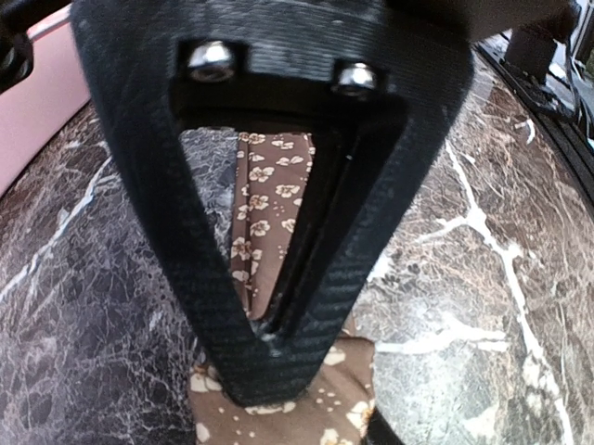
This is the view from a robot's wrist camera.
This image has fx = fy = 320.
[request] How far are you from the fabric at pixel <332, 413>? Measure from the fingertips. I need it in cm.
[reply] about 3.4 cm
